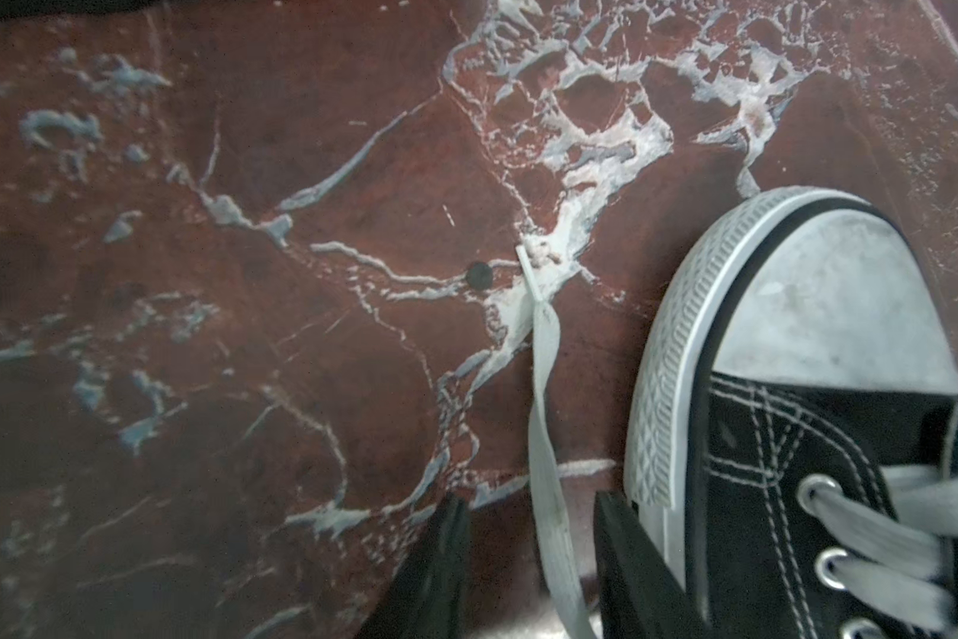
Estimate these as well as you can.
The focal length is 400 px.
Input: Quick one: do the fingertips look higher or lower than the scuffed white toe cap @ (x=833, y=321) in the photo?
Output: In the photo, the fingertips appear lower than the scuffed white toe cap @ (x=833, y=321).
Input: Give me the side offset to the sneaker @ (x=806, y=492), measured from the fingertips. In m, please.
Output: 0.066 meters right to line up with the sneaker @ (x=806, y=492).
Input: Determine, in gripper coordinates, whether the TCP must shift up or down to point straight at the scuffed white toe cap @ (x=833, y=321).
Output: In the tool frame, pointing straight at the scuffed white toe cap @ (x=833, y=321) requires the gripper to move up.
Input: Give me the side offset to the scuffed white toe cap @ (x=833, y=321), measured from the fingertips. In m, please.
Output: 0.075 meters right to line up with the scuffed white toe cap @ (x=833, y=321).
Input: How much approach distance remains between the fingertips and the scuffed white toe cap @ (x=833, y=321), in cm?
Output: Close to 2.1 centimeters.
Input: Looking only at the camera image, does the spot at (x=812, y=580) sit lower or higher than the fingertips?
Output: The spot at (x=812, y=580) is lower in the camera image.
